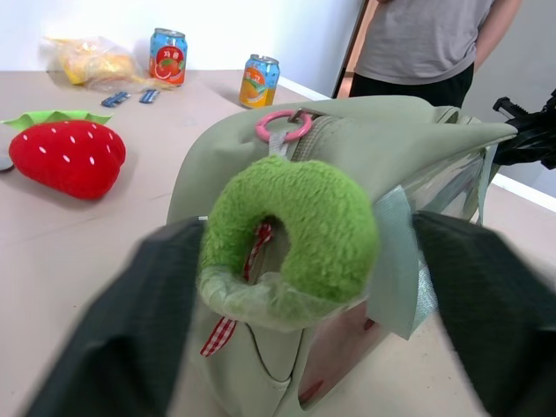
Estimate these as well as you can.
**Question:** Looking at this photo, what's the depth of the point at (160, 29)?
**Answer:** 635 millimeters

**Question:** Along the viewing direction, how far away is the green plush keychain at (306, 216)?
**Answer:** 94 millimeters

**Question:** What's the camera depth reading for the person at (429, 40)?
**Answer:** 1144 millimeters

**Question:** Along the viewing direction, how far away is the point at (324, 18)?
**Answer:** 1130 millimeters

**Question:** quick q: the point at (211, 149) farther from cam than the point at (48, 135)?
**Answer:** no

